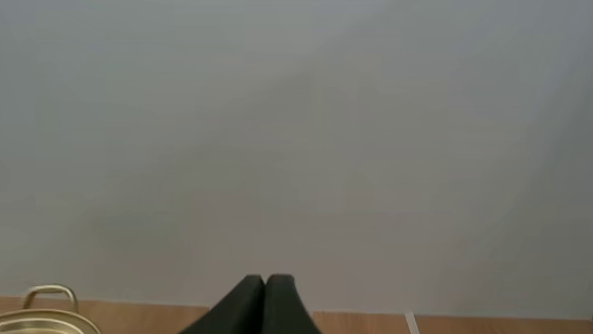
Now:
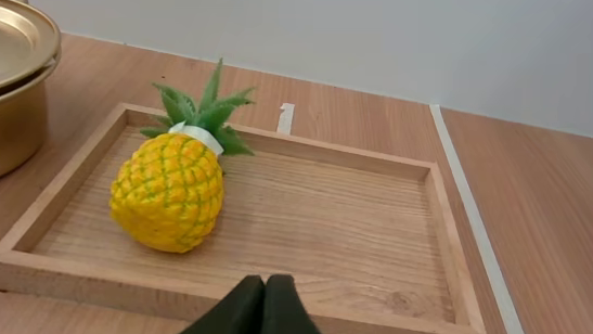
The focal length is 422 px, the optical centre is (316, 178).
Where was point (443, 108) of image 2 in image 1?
[417, 316]
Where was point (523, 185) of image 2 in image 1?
out of view
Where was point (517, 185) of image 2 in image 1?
out of view
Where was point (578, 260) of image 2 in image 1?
out of view
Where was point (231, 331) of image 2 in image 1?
on the gripper
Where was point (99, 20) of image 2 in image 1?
[125, 286]
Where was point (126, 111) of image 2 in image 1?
out of view
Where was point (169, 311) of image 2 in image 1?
out of view
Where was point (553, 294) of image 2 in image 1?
out of view
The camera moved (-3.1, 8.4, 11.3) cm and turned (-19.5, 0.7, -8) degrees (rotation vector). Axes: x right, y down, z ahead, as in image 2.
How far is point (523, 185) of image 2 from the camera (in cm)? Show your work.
Match in image 1: out of view, so can't triangulate
Estimated depth ~ 39.5 cm
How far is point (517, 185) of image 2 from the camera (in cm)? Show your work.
Match in image 1: out of view, so can't triangulate
Estimated depth ~ 39.3 cm
